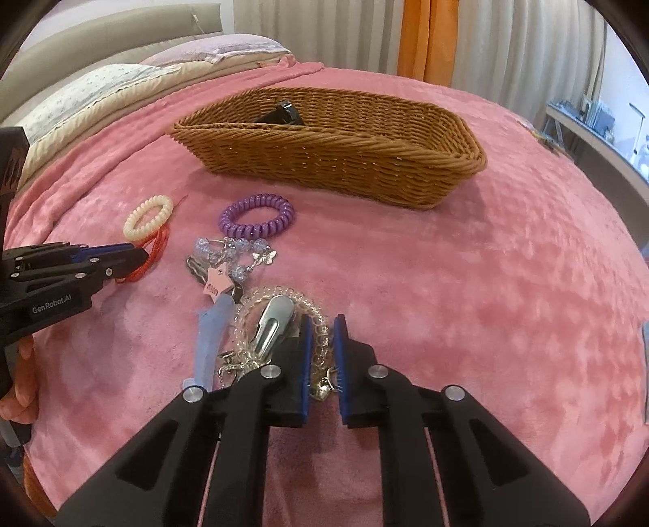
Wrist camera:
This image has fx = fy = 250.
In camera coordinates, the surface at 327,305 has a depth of 5 in.
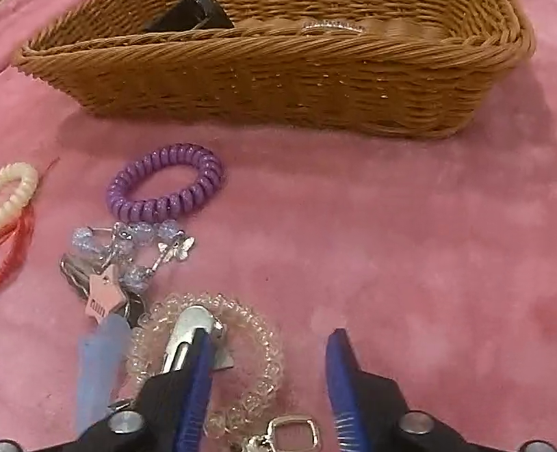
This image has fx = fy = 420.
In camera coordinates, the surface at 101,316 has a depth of 6 in.
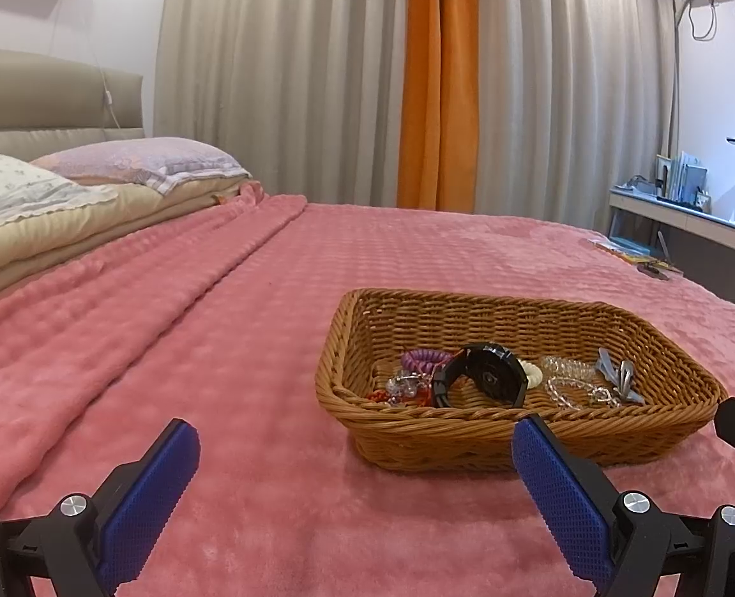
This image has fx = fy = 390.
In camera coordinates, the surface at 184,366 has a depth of 12 in.
